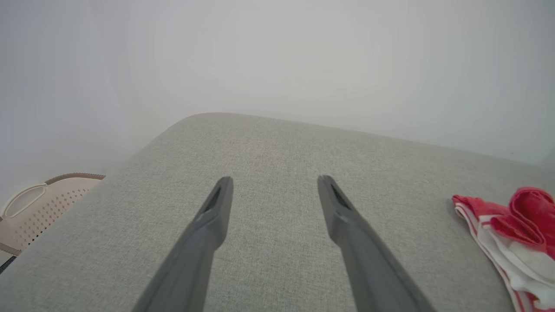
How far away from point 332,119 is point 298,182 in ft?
1.29

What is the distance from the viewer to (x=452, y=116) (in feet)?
1.82

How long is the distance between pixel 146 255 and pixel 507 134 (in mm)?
857

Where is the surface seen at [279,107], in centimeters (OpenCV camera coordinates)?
(1.5, -11.9, 62.1)

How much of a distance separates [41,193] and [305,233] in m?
0.71

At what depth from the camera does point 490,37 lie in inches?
17.45

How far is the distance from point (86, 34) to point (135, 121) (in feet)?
0.93

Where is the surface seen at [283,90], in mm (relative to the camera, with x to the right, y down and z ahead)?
(25, -160, 591)

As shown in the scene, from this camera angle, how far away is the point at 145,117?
718mm

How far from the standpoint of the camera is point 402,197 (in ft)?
0.83

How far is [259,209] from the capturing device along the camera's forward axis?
23.3 centimetres

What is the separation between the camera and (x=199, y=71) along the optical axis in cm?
59.9

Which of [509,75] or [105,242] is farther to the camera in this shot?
[509,75]

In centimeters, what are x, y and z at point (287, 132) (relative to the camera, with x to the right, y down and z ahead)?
(2.2, -2.8, 38.1)

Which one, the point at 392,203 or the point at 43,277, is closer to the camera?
the point at 43,277

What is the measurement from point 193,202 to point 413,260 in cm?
23.3

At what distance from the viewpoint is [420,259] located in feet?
0.64

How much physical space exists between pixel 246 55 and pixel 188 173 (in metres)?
0.39

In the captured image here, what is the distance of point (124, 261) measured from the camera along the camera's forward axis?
0.18 metres

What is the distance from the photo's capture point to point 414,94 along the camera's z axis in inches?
21.29

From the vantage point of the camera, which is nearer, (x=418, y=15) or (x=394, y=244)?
(x=394, y=244)

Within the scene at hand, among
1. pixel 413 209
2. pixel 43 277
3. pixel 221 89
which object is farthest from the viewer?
pixel 221 89

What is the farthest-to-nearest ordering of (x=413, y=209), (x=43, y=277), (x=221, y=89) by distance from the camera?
(x=221, y=89) > (x=413, y=209) > (x=43, y=277)
